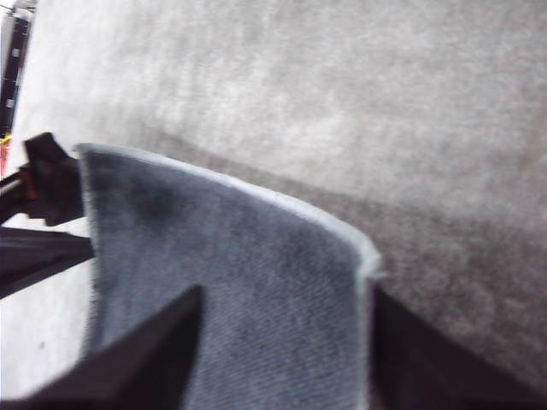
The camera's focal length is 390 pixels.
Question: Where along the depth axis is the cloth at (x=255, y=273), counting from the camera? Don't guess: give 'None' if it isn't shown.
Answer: 0.153 meters.

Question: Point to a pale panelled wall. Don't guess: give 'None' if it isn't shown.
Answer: None

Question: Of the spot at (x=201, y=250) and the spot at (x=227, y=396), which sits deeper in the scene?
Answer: I'd go with the spot at (x=201, y=250).

